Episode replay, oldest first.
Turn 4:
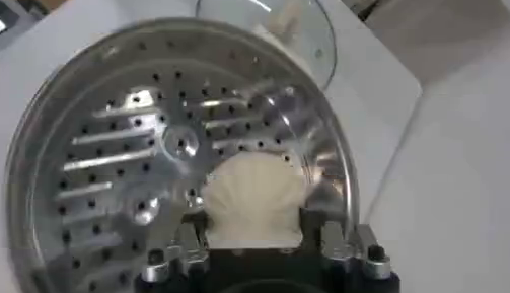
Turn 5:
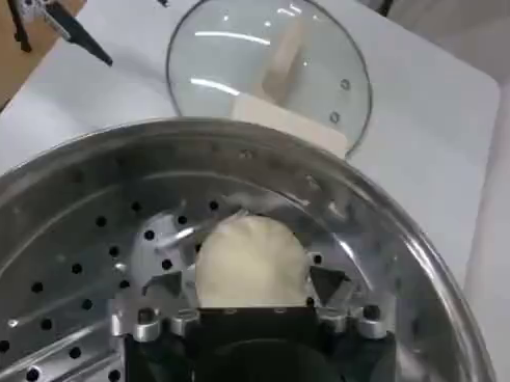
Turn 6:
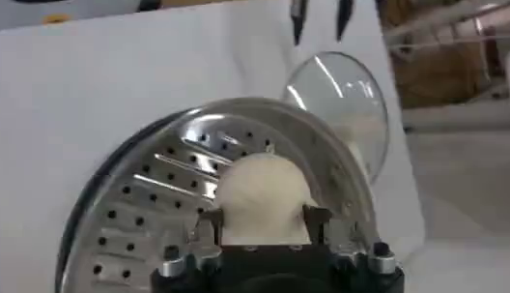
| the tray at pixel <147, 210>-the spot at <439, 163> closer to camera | The tray at pixel <147, 210>. |
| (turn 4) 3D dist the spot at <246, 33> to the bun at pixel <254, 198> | 0.186 m. |
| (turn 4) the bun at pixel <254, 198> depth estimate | 0.193 m. |
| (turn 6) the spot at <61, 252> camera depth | 0.245 m. |
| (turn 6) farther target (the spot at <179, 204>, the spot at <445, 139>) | The spot at <445, 139>. |
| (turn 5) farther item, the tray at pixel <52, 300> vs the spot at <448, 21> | The spot at <448, 21>. |
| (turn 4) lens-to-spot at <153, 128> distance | 0.327 m. |
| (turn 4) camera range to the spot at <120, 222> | 0.296 m. |
